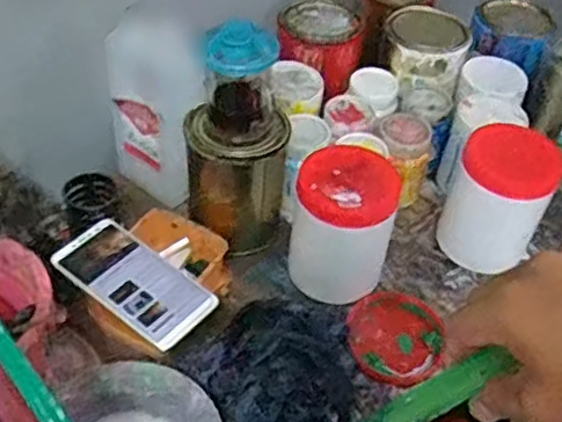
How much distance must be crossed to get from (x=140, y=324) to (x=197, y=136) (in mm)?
196

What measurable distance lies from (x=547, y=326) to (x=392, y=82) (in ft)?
2.022

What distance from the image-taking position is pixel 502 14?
0.946 meters

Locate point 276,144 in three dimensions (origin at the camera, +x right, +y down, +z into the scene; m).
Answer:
(-0.005, -0.068, 0.720)

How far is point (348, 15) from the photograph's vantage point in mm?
887

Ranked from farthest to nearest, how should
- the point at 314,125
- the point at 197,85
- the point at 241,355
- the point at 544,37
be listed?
the point at 544,37 → the point at 314,125 → the point at 197,85 → the point at 241,355

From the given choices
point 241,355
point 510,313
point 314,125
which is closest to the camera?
point 510,313

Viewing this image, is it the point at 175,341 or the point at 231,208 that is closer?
the point at 175,341

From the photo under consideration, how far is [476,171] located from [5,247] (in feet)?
1.481

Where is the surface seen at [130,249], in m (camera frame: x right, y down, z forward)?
(-0.150, 0.039, 0.705)

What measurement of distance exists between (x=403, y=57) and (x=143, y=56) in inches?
12.71

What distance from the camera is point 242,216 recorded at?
787 millimetres

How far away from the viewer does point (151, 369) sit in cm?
61.3

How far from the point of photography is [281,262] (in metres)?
0.785

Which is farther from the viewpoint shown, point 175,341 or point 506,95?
point 506,95

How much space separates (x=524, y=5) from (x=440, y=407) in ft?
2.479

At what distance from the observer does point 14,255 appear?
0.605m

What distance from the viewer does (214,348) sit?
0.660 metres

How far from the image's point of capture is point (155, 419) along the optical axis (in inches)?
24.35

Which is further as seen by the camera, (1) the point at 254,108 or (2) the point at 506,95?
(2) the point at 506,95

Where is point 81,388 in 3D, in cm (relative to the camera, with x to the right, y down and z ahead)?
(-17.0, 15.2, 60.7)

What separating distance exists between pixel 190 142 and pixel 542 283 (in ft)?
1.555

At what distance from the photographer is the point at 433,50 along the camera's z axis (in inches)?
33.31
